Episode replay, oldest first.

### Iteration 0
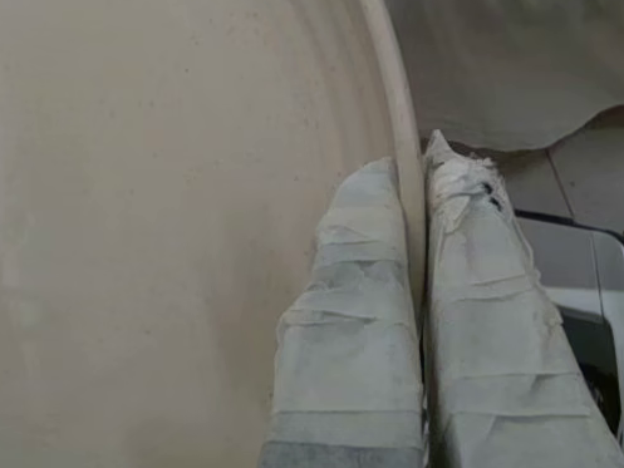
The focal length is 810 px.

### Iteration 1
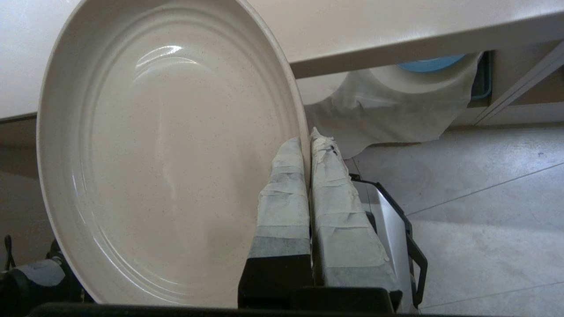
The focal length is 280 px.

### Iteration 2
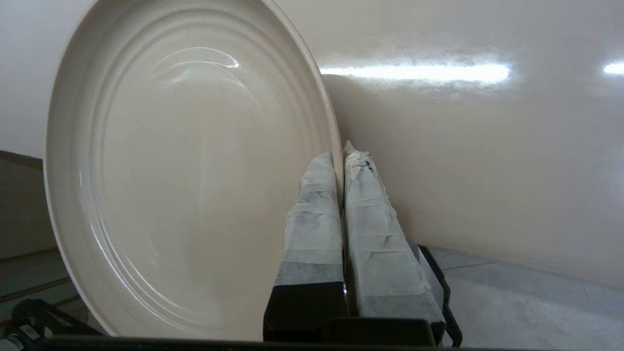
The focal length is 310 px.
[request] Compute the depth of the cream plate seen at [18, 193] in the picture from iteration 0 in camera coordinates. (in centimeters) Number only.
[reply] 19.5
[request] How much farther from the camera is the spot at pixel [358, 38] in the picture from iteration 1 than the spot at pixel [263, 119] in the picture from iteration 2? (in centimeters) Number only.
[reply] 9.3
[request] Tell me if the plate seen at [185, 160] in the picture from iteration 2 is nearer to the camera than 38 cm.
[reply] Yes
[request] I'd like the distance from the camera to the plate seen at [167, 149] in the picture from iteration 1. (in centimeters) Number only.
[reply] 19.6
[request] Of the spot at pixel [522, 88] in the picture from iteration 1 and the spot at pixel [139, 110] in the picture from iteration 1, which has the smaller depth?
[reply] spot at pixel [139, 110] in the picture from iteration 1
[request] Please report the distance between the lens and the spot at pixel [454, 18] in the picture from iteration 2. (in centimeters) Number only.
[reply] 16.6
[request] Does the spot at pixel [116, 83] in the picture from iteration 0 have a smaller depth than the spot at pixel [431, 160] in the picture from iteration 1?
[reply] Yes
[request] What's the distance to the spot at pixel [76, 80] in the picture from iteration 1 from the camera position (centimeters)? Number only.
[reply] 19.0
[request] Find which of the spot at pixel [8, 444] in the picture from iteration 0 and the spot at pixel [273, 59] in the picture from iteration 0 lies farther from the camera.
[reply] spot at pixel [8, 444] in the picture from iteration 0
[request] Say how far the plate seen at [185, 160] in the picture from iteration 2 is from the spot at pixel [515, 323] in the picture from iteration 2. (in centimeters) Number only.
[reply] 113.5
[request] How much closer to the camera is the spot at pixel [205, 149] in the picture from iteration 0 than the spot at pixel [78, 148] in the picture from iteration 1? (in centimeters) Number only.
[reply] 2.8
